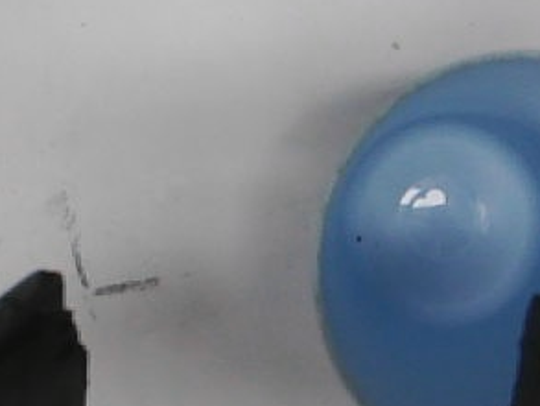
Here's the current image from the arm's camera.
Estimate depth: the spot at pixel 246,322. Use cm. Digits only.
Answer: 23.9
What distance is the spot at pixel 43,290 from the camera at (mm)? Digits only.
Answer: 109
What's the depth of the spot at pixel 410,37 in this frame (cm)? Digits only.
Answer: 23.6
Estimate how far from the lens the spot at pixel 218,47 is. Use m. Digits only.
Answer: 0.236
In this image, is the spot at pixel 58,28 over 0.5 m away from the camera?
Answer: no
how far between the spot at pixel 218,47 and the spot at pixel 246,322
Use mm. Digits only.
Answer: 72
